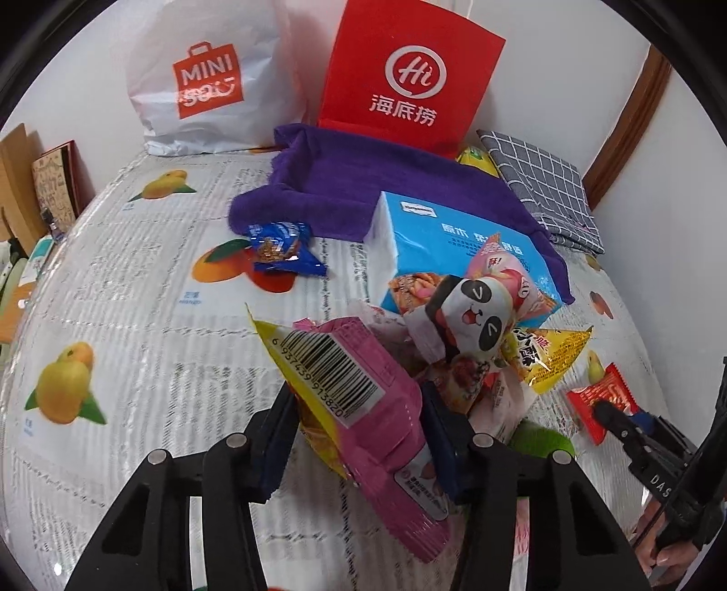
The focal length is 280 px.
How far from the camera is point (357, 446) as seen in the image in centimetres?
8.2

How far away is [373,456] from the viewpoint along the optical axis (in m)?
0.081

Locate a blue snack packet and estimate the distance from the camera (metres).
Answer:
[282, 248], 0.196 metres

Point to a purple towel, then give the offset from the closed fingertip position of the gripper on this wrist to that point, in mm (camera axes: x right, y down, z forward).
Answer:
[364,182], offset (8, -197, 183)

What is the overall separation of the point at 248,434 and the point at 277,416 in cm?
1.2

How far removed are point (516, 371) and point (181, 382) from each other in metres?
0.215

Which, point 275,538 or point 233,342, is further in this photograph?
point 233,342

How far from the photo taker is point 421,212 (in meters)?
0.188

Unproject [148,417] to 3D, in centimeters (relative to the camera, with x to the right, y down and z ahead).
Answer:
(-12.0, 5.8, 11.8)

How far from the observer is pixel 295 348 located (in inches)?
3.63

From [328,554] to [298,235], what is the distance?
0.694 feet

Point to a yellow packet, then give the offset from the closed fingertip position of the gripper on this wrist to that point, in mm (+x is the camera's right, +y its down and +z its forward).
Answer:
[545,355], offset (135, -6, 36)

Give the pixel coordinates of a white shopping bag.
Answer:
(205, 82)

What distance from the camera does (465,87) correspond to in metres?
0.277

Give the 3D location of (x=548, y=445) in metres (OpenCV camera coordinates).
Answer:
(0.102, 0.070, 0.112)

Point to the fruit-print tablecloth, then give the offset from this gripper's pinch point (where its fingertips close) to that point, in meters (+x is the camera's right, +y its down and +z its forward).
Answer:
[136, 318], offset (-0.153, -0.033, 0.019)

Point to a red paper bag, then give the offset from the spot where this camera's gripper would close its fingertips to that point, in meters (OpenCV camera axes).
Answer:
(409,77), offset (0.070, -0.355, 0.139)

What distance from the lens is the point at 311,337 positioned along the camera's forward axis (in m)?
0.093

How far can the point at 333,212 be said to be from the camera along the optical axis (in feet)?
0.719

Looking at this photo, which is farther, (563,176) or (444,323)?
(563,176)

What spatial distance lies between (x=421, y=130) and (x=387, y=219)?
27.5 cm

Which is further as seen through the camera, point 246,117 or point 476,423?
point 246,117

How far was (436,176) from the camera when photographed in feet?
1.234
